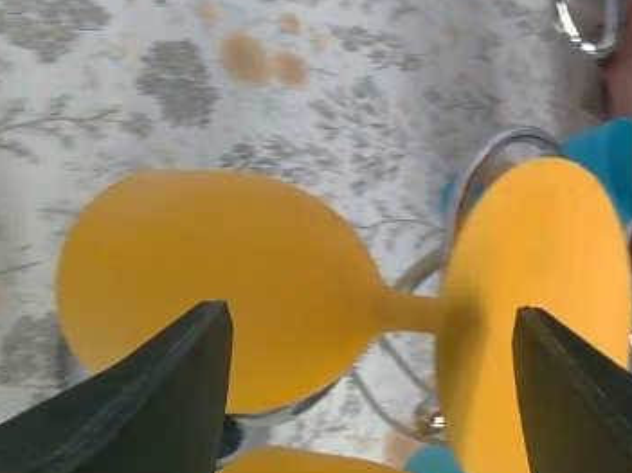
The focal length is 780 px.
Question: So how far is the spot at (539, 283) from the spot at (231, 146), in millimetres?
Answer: about 402 millimetres

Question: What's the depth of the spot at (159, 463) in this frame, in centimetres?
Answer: about 10.2 centimetres

